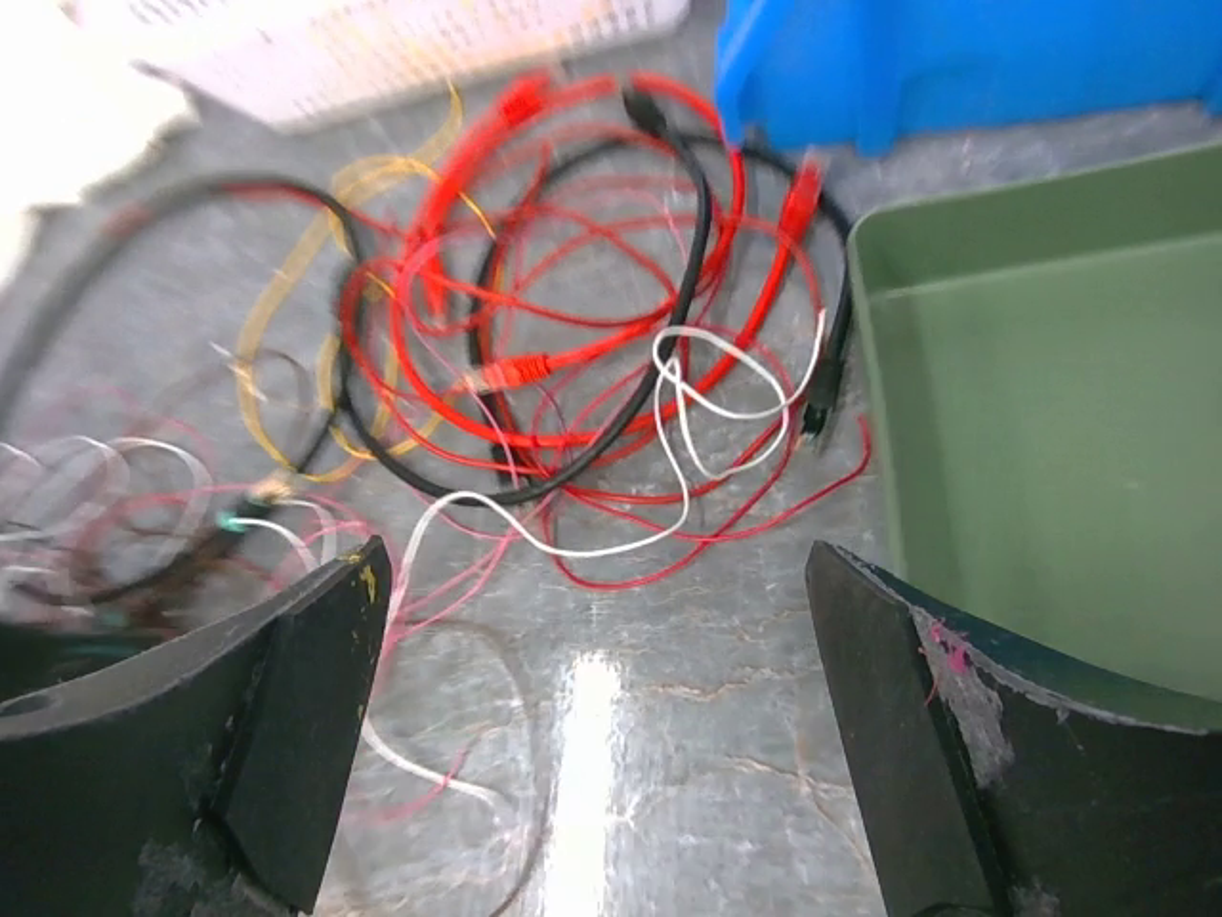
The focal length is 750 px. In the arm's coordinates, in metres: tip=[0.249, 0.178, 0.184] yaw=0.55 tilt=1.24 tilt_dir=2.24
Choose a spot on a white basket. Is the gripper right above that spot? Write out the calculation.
White basket: pixel (298, 65)
Spot straight below the gripper: (739, 651)
Offset right in the image ≈ -0.207 m
Offset up in the image ≈ 0.311 m
Image right, in the arm's axes = (cos(yaw), sin(yaw)) = (cos(0.55), sin(0.55)) = (0.853, 0.523)
Image up, in the arm's axes = (-sin(yaw), cos(yaw)) = (-0.523, 0.853)
Move = offset right × image right + offset up × image up = -0.207 × (0.853, 0.523) + 0.311 × (-0.523, 0.853) = (-0.339, 0.157) m
Goal = tip + move = (0.249, 0.178) + (-0.339, 0.157) = (-0.090, 0.335) m
Distance to move = √((-0.339)² + 0.157²) = 0.374 m
Lined up (within 0.02 m)? 0.374 ≥ 0.02, so no
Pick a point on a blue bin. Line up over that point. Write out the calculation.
Blue bin: pixel (812, 71)
Spot straight below the gripper: (739, 651)
Offset right in the image ≈ 0.055 m
Offset up in the image ≈ 0.224 m
Image right, in the arm's axes = (cos(yaw), sin(yaw)) = (cos(0.55), sin(0.55)) = (0.853, 0.523)
Image up, in the arm's axes = (-sin(yaw), cos(yaw)) = (-0.523, 0.853)
Move = offset right × image right + offset up × image up = 0.055 × (0.853, 0.523) + 0.224 × (-0.523, 0.853) = (-0.070, 0.220) m
Goal = tip + move = (0.249, 0.178) + (-0.070, 0.220) = (0.179, 0.398) m
Distance to move = √((-0.070)² + 0.220²) = 0.231 m
Lined up before moving (within 0.02 m)? 0.231 ≥ 0.02, so no
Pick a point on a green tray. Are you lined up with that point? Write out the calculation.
Green tray: pixel (1041, 319)
Spot straight below the gripper: (739, 651)
Offset right in the image ≈ 0.131 m
Offset up in the image ≈ 0.124 m
Image right, in the arm's axes = (cos(yaw), sin(yaw)) = (cos(0.55), sin(0.55)) = (0.853, 0.523)
Image up, in the arm's axes = (-sin(yaw), cos(yaw)) = (-0.523, 0.853)
Move = offset right × image right + offset up × image up = 0.131 × (0.853, 0.523) + 0.124 × (-0.523, 0.853) = (0.047, 0.174) m
Goal = tip + move = (0.249, 0.178) + (0.047, 0.174) = (0.296, 0.352) m
Distance to move = √(0.047² + 0.174²) = 0.180 m
Lined up (within 0.02 m)? 0.180 ≥ 0.02, so no
